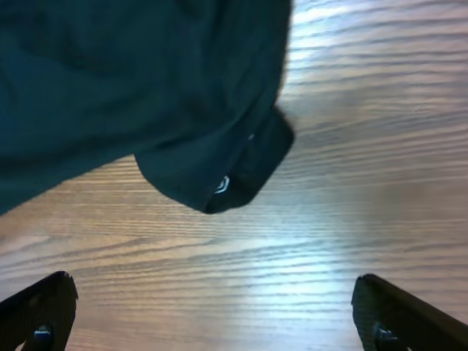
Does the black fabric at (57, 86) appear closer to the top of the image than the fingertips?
yes
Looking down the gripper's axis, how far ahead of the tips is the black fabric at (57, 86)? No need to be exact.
8 inches
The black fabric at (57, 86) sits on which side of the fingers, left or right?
left
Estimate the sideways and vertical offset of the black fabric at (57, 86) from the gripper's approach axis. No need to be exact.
5 inches to the left, then 1 inch up
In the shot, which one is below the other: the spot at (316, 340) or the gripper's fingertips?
the spot at (316, 340)
